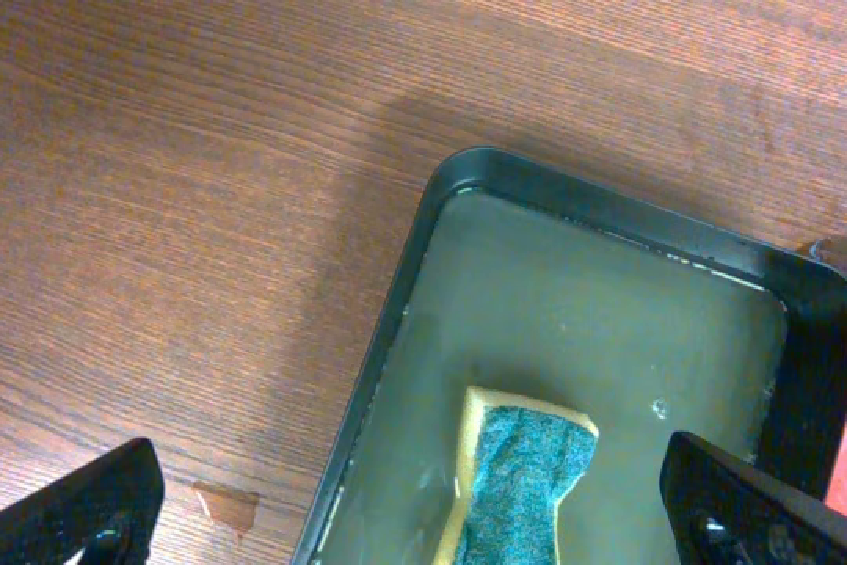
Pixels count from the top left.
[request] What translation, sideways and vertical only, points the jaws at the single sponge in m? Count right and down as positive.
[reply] (0.042, 0.088)
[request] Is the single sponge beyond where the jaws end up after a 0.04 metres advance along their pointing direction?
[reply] yep
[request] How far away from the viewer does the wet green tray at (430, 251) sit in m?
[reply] 0.244
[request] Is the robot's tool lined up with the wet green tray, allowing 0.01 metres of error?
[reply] nope
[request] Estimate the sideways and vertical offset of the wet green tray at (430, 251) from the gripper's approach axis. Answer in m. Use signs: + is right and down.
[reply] (0.008, 0.021)
